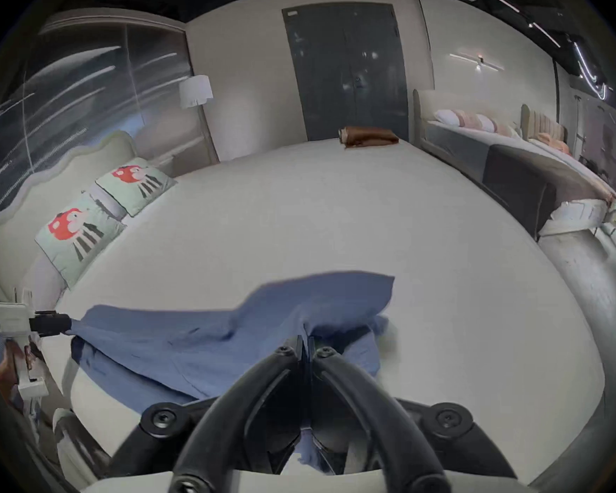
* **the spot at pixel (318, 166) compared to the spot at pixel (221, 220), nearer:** The spot at pixel (221, 220).
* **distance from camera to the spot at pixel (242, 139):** 249 centimeters.
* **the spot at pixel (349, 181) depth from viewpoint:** 53 centimeters.
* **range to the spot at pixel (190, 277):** 33 centimeters.
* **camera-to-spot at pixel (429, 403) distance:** 12 centimeters.
